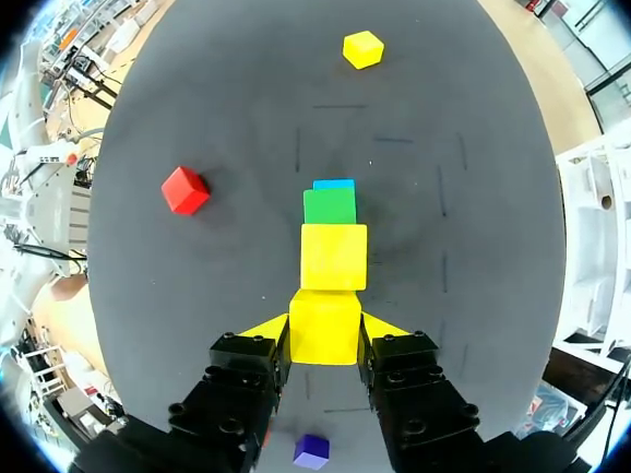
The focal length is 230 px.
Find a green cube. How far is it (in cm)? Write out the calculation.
Position in the image: (326, 207)
Opposite edges: (304, 205), (355, 205)
Apparent size = 355 − 304 = 51 px
True size ≈ 3.0 cm
Distance from the camera = focal length × true size / apparent size = 230 × 3.0 / 51 = 13.5 cm
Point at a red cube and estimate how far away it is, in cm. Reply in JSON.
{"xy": [186, 191], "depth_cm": 16.4}
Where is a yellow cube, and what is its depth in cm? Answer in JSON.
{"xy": [362, 49], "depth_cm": 17.3}
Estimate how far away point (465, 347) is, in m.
0.188
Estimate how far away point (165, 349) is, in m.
0.188
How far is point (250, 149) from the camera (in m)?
0.197
